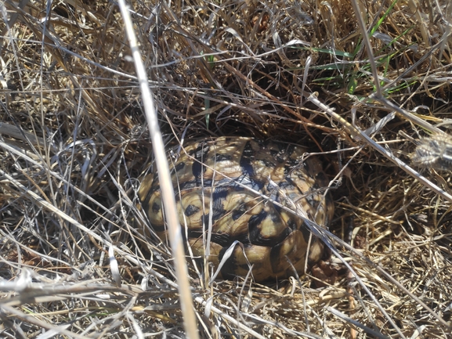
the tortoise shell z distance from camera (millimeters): 510
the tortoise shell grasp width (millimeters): 119
